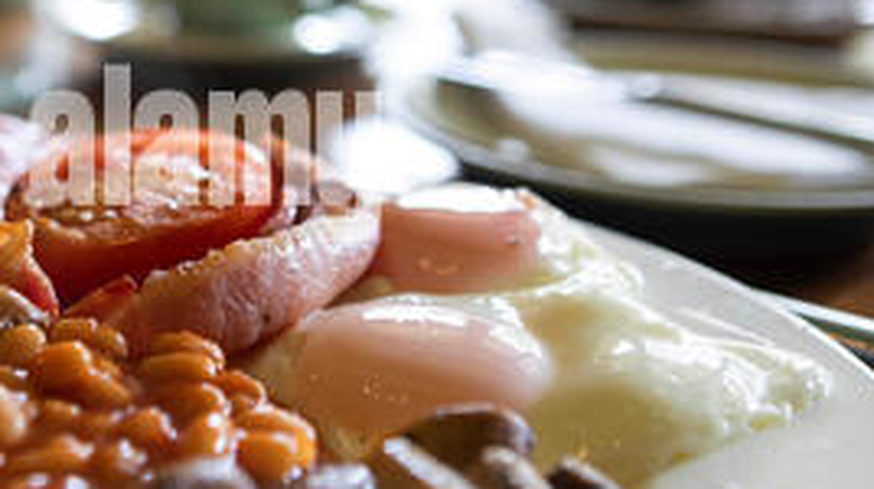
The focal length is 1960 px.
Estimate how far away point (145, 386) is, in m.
0.320
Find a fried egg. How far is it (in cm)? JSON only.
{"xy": [523, 343], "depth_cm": 33.4}
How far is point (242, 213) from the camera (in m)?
0.367
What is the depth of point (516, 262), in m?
0.358
